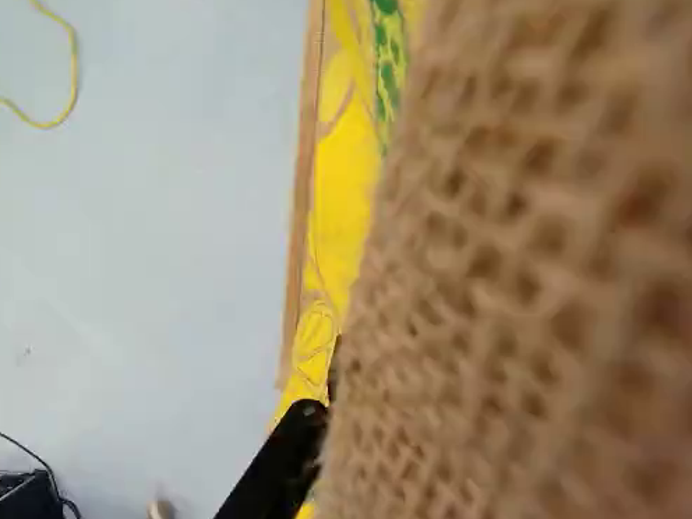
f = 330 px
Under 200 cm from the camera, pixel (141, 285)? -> yes
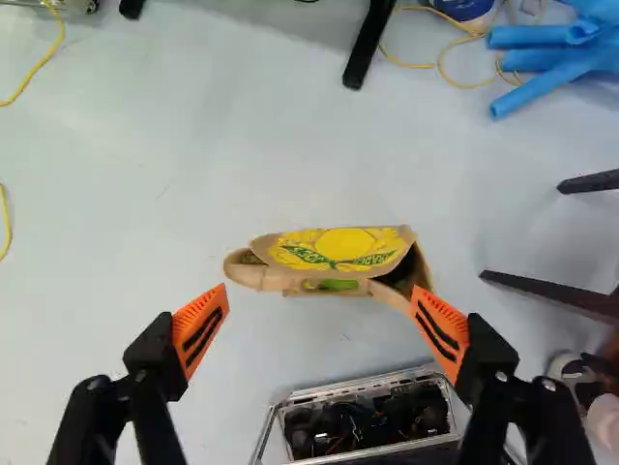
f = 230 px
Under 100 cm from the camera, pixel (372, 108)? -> yes
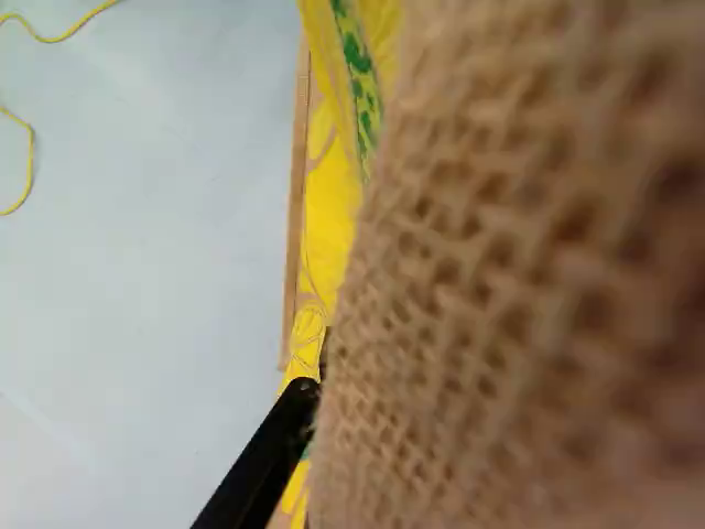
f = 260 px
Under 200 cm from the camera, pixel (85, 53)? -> yes
